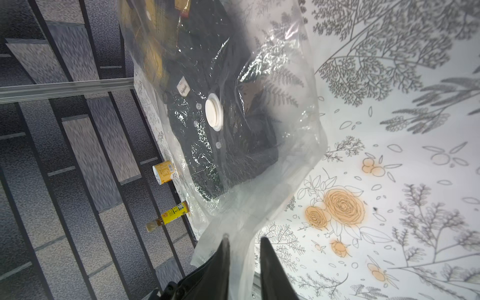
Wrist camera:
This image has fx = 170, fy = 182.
- If the gripper moves 300 millimeters in the direction it points, is it still short of the white size label located at 182,86, or not?
1: Yes
2: No
- 2: No
- To point the jaws dead-on at the white size label located at 182,86, how much should they move horizontally and vertically in the gripper's own frame?
1: right: 107 millimeters / up: 50 millimeters
2: right: 107 millimeters / down: 50 millimeters
3: left: 107 millimeters / up: 50 millimeters
4: left: 107 millimeters / down: 50 millimeters
- 3: left: 107 millimeters / up: 50 millimeters
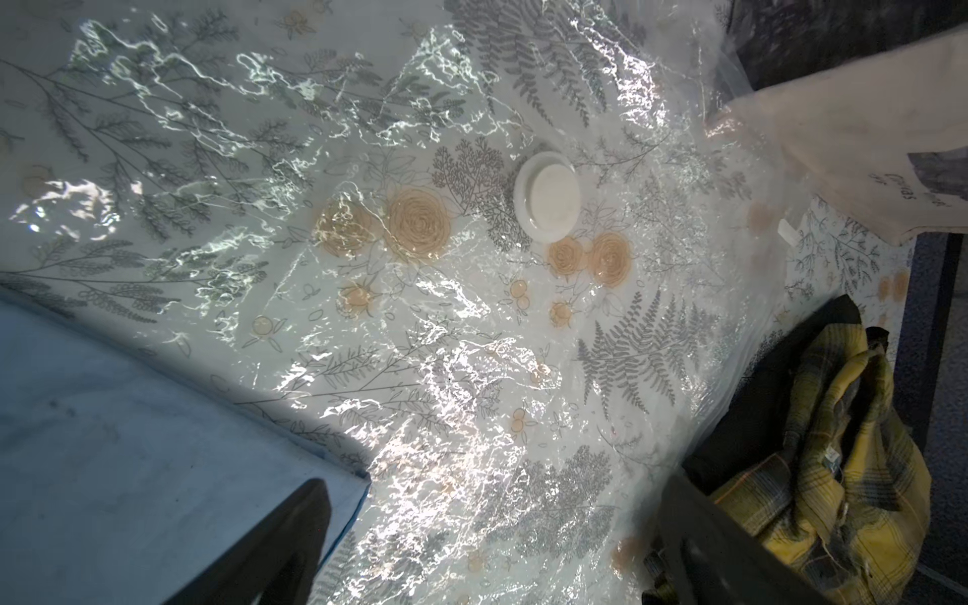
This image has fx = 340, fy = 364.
- If the gripper moves 90 millimeters in the direction it points, is it still short of the crinkled vacuum bag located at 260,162, or not?
1: Yes
2: No
- 1: Yes
- To point the jaws dead-on at the crinkled vacuum bag, how much should they move horizontally and vertically in the gripper's own frame?
1: left: 118 millimeters / up: 68 millimeters
2: right: 118 millimeters / down: 68 millimeters
3: right: 118 millimeters / up: 68 millimeters
4: left: 118 millimeters / down: 68 millimeters
- 1: left: 118 millimeters / up: 68 millimeters
